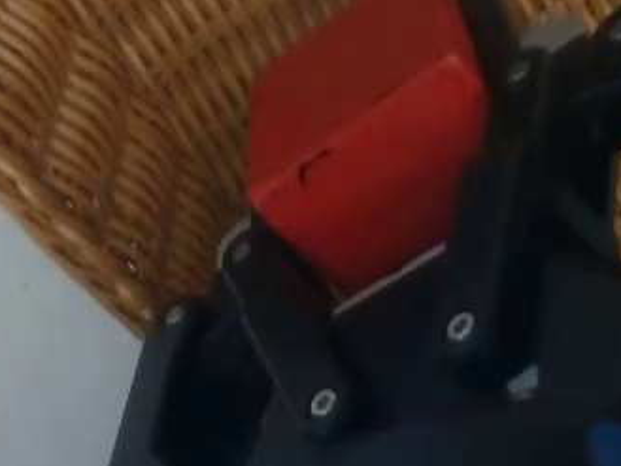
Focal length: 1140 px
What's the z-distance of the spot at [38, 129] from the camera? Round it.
Its depth is about 28 cm.

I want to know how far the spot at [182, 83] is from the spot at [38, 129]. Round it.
Roughly 5 cm in a straight line.

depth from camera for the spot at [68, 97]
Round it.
Somewhere near 29 cm.

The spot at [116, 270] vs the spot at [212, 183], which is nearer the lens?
The spot at [116, 270] is closer to the camera.

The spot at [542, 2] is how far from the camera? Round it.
The camera is 32 cm from the spot at [542, 2].

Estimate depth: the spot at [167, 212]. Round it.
It's 32 cm away.

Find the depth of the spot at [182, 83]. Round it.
It's 32 cm away.

